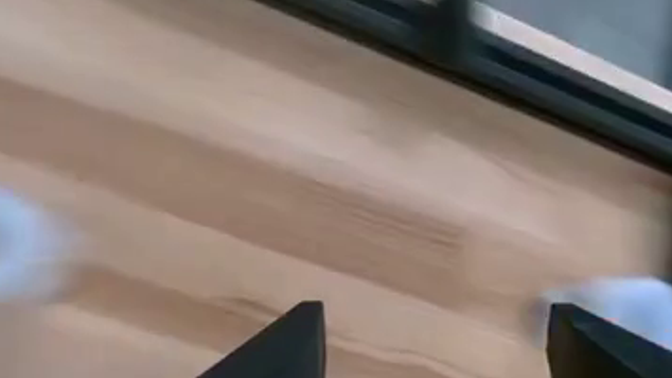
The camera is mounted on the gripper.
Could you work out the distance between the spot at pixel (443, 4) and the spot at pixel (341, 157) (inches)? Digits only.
3.0
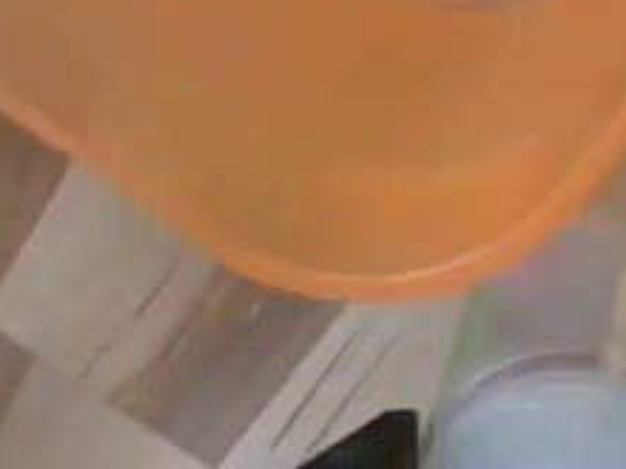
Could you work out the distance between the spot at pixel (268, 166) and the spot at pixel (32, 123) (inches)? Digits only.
0.7
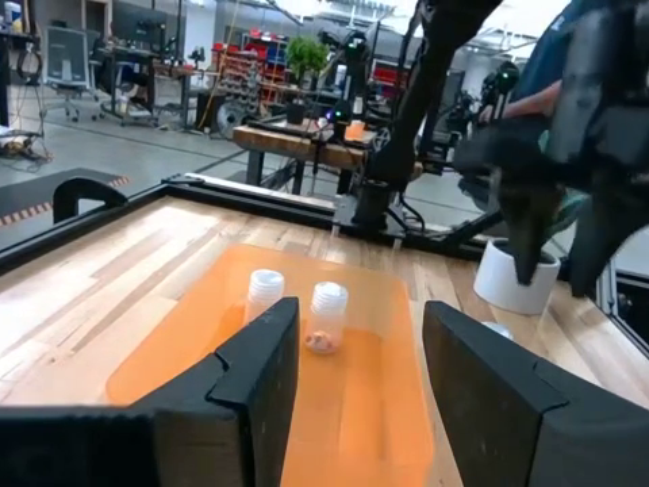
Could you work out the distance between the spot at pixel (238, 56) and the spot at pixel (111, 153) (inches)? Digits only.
58.2
